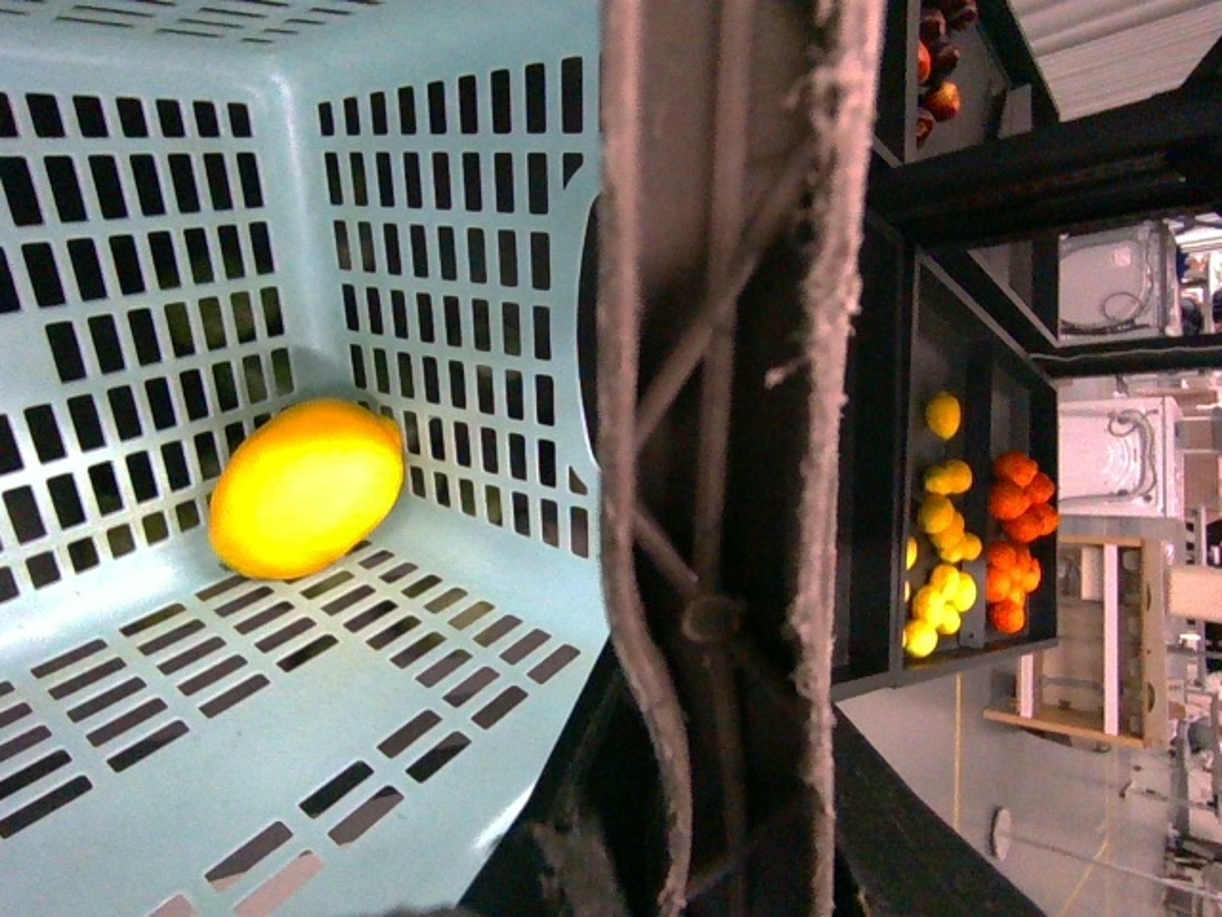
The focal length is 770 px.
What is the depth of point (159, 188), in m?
0.14
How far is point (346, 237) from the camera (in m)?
0.16
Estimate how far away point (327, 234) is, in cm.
15.8
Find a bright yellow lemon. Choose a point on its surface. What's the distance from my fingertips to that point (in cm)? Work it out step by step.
Where the fingertips would meet: pixel (687, 607), depth ≈ 10.2 cm
Bright yellow lemon: pixel (304, 486), depth ≈ 14.8 cm
Forward = object depth − fingertip depth = 14.8 − 10.2 = 4.6 cm
Right of the fingertips ≈ -7.0 cm
Down from the fingertips ≈ -1.5 cm
Total distance = √(forward² + right² + down²) = √(4.6² + (-7.0)² + (-1.5)²) = 8.5 cm
